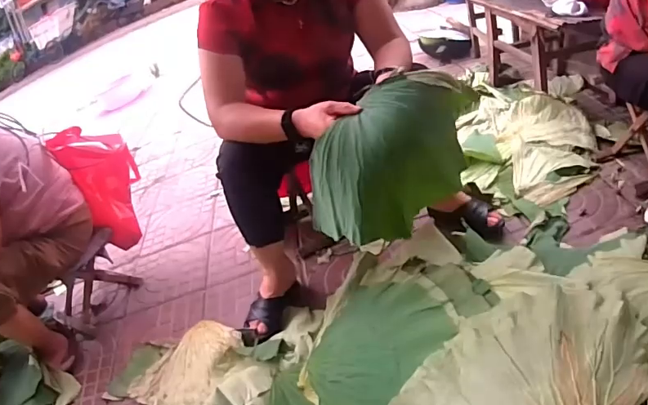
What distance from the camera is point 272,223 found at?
1.124m

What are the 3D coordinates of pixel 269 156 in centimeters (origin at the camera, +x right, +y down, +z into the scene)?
(-11.3, -9.3, 101.4)

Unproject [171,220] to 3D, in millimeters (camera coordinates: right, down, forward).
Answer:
(-578, 63, 1834)

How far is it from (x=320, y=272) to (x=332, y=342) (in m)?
0.370

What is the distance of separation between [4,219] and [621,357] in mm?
1449

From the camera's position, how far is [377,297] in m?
1.060

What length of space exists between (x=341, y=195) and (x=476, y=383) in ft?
1.275

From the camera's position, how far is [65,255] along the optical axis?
129.7 cm

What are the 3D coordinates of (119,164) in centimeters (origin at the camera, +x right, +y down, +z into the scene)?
(-64.7, -12.2, 147.9)

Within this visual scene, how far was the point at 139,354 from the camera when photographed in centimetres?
127.8

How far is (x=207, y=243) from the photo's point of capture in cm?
164.4

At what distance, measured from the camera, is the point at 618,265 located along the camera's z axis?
84.2 centimetres

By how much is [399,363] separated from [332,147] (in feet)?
1.343

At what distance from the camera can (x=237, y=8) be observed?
0.966 meters

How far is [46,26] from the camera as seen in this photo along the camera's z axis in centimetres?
664.3

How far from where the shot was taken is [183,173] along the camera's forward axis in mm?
2213
